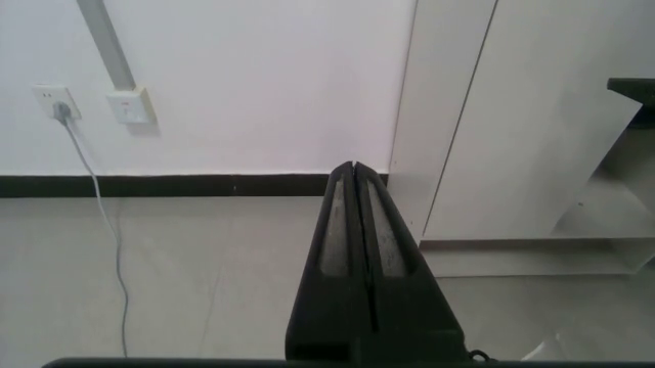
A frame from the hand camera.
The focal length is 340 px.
viewer distance to the floor near [205, 276]: 23 inches
depth reading for the spot at [190, 47]: 20 inches
the spot at [345, 116] depth (from camera): 24 inches
